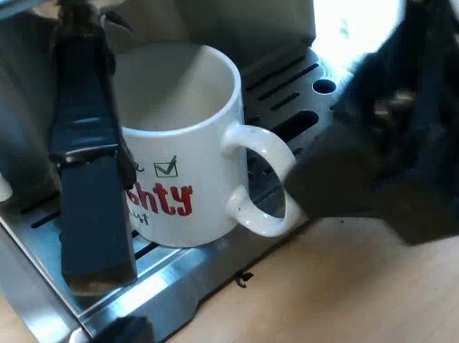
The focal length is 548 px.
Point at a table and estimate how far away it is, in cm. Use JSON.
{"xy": [363, 304], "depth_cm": 38.5}
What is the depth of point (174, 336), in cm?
36.7
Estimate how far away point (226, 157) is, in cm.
29.9
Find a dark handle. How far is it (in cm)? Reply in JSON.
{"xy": [86, 177], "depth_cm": 18.8}
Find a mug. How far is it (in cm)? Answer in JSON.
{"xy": [181, 146], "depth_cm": 27.5}
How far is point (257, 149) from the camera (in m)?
0.284
